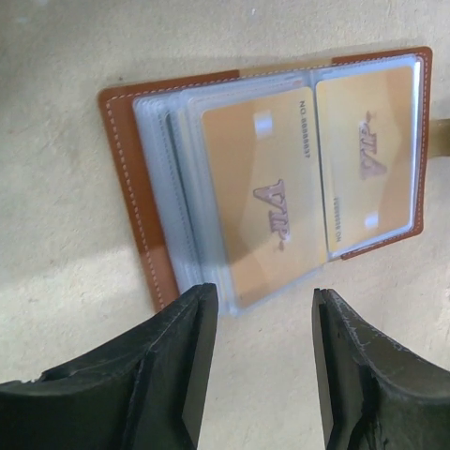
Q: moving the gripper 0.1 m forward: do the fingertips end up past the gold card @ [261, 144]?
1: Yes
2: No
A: 1: Yes
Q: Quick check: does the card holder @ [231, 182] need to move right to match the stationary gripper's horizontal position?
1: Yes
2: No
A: 1: Yes
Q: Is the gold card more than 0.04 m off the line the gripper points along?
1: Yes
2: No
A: 2: No
